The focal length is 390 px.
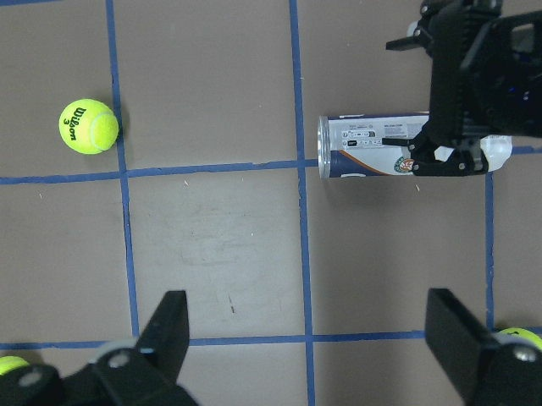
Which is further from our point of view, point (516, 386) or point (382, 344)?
point (382, 344)

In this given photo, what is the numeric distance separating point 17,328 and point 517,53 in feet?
2.118

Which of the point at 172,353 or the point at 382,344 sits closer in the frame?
the point at 172,353

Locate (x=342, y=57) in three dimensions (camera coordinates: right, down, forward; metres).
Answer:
(0.088, -0.188, 0.506)

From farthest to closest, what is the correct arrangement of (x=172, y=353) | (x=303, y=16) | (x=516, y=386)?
(x=303, y=16) → (x=172, y=353) → (x=516, y=386)

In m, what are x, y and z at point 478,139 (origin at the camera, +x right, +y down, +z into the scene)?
(0.167, -0.051, 0.321)

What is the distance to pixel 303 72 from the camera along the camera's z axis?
20.03 inches

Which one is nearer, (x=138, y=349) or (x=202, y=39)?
(x=138, y=349)

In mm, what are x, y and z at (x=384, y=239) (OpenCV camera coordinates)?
(143, 49, 513)

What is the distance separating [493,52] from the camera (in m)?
0.248

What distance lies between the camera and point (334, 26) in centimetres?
50.4

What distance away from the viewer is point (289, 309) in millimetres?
521

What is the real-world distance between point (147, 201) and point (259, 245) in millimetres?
161

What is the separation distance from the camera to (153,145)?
522mm

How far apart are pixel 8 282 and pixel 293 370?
409 mm

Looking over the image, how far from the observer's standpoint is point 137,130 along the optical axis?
1.715ft

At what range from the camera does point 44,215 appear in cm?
53.3

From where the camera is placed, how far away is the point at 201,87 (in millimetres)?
516

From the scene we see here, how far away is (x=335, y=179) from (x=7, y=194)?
0.447 meters

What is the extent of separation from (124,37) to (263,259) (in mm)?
347

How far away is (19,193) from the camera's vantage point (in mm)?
533

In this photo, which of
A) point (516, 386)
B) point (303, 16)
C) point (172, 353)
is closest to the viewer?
point (516, 386)

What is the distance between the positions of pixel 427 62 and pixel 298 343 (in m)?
0.405
